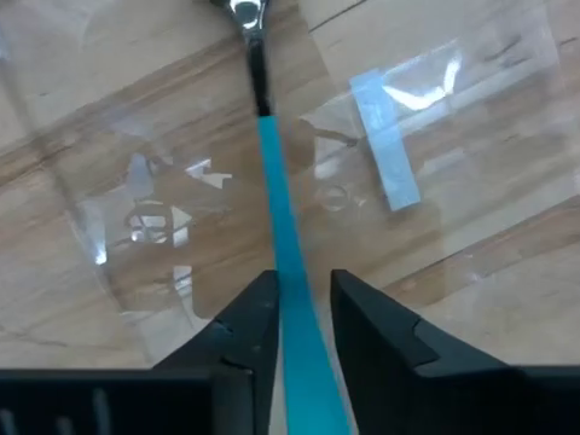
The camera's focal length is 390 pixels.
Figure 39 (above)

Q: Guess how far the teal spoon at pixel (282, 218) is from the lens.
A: 115 millimetres
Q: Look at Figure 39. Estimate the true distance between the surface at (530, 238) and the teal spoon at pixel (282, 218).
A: 82 millimetres
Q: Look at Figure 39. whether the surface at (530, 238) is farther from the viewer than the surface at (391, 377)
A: yes
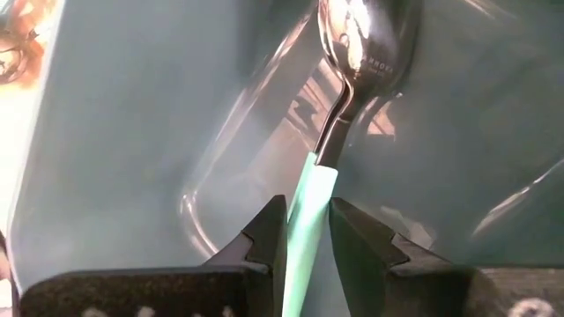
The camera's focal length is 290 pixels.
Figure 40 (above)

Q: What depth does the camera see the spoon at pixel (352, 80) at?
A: 98 millimetres
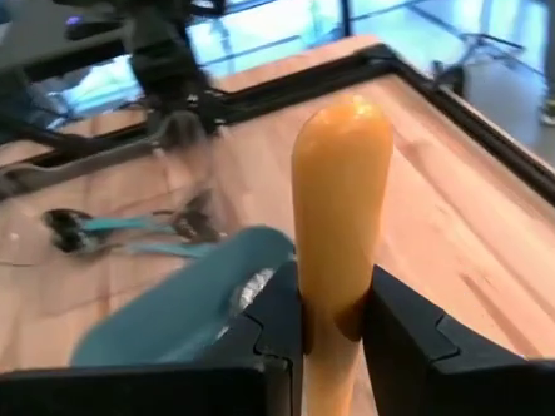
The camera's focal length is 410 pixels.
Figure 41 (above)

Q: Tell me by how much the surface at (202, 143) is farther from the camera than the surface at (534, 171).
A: 177 millimetres
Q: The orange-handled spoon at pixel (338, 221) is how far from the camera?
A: 73 millimetres
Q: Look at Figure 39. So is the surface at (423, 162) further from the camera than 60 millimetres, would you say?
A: yes
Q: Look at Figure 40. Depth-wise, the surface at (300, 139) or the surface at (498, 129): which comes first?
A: the surface at (498, 129)
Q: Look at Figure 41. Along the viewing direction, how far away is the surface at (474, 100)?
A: 2012 millimetres
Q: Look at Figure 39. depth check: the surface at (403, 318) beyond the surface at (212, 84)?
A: no
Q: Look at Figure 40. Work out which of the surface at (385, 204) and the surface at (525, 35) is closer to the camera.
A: the surface at (525, 35)
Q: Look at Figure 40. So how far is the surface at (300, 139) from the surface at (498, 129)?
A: 75 millimetres
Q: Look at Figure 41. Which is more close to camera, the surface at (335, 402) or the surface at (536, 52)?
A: the surface at (335, 402)
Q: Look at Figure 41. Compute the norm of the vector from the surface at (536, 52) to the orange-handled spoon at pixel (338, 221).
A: 2754 millimetres
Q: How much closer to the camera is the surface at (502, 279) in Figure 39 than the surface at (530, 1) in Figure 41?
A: 2538 millimetres
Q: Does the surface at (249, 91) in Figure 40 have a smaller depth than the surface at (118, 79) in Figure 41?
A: yes
